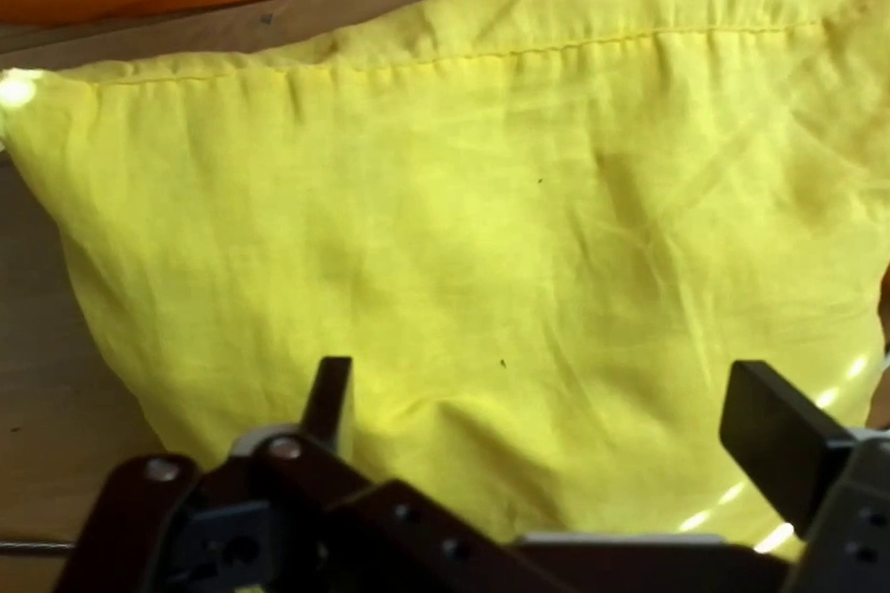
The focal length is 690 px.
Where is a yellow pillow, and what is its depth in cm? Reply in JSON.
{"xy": [540, 192], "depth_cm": 33.6}
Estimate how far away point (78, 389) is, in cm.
44.6
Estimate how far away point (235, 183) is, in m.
0.28
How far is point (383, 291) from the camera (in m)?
0.31
